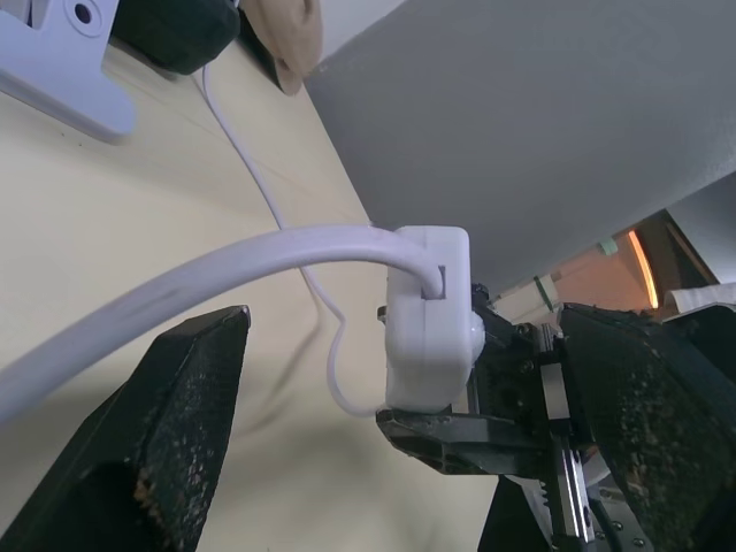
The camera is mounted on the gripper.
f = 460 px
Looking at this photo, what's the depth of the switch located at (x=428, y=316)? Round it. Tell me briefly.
Around 9 centimetres.
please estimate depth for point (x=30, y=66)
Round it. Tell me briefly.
Roughly 19 centimetres.
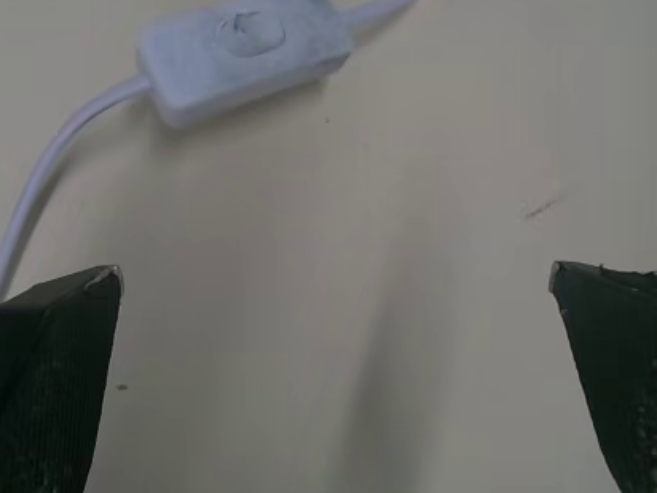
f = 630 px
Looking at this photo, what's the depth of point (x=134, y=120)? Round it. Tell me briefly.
Around 18 centimetres.
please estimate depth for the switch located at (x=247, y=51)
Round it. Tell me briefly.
Roughly 17 centimetres.
